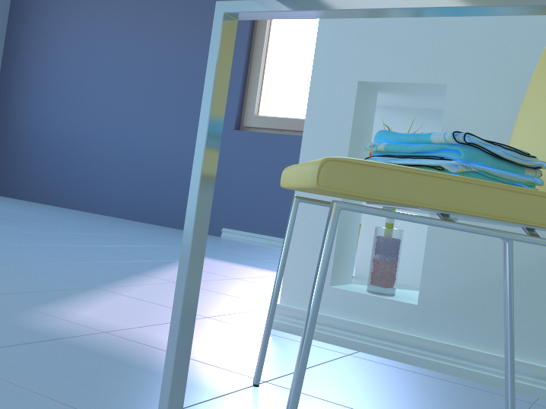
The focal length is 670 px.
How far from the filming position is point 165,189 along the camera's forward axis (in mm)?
4709

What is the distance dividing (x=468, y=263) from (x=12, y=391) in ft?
3.04

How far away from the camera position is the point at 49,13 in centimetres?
544

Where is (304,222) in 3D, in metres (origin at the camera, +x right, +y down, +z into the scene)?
(0.08, 0.04, 1.64)

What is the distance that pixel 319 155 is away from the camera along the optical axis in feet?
5.36

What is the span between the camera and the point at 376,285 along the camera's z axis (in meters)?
1.55

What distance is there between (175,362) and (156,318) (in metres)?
0.79

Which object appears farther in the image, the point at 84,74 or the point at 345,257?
the point at 84,74

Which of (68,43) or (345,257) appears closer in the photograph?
(345,257)

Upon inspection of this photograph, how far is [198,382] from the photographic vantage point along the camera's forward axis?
3.72 ft

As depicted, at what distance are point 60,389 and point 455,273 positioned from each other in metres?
0.84

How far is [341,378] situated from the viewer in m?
1.28

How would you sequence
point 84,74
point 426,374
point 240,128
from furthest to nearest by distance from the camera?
1. point 84,74
2. point 240,128
3. point 426,374

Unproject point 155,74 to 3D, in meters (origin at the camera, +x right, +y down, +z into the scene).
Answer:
(-0.84, -0.94, 4.82)

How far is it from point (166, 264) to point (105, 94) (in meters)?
2.80

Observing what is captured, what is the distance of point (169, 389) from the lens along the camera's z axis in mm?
828

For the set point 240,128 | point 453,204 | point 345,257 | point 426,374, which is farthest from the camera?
point 240,128

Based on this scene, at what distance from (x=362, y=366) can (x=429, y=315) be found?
0.64 feet

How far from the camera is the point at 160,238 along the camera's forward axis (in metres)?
3.74

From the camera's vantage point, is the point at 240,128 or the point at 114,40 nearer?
the point at 240,128

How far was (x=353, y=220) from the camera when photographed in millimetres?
1671

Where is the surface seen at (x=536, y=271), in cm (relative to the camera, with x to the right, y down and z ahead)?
(53, 13, 137)

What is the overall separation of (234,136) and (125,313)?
2927mm
